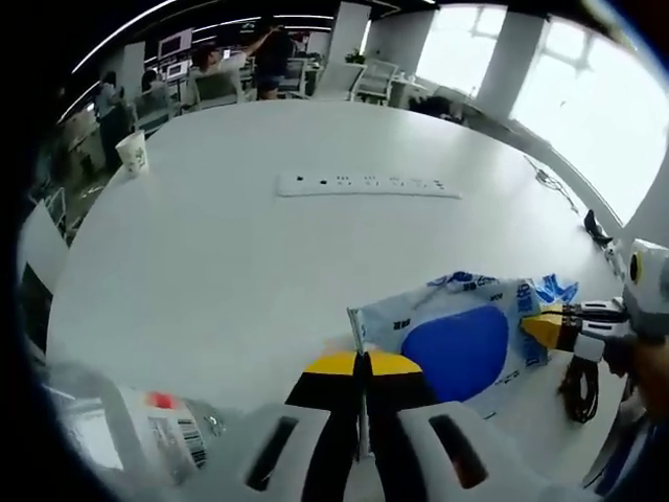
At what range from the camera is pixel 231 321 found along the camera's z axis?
0.508 ft

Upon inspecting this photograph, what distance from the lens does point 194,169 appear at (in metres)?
0.274

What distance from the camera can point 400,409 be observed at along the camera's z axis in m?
0.062

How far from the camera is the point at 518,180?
1.743 feet

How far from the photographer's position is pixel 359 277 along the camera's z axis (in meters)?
0.205

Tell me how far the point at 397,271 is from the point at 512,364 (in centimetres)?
15.4

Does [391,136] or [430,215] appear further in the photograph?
[391,136]

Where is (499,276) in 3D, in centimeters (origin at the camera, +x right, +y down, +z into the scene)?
(18.5, 2.5, 24.1)

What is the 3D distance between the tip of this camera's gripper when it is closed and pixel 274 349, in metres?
0.067

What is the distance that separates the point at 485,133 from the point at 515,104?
0.638 meters

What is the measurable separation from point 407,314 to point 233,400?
0.142 meters

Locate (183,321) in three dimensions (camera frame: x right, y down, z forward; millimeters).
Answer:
(-148, 55, 142)

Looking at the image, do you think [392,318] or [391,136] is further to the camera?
[391,136]

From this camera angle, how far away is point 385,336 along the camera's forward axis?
0.444 ft

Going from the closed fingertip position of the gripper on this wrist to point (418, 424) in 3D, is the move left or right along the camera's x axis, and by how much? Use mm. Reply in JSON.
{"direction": "right", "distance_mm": 22}

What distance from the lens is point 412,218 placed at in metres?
0.277

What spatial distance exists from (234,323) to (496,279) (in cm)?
23.6

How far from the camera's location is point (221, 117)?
1.468ft

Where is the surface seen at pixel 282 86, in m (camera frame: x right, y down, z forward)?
(-0.788, -1.854, 1.768)

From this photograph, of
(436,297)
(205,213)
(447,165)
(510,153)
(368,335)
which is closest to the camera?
(368,335)

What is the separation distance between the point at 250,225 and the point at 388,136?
39.6cm

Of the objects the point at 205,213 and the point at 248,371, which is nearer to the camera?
the point at 248,371

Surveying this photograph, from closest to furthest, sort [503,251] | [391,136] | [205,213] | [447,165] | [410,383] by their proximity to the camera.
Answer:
1. [410,383]
2. [205,213]
3. [503,251]
4. [447,165]
5. [391,136]

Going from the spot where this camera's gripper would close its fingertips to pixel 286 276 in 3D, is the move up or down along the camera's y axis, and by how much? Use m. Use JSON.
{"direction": "up", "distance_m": 0.033}

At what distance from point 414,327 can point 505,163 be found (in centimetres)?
78.4

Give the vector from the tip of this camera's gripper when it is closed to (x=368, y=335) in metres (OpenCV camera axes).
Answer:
(0.011, -0.001, 0.009)

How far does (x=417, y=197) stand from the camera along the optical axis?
311mm
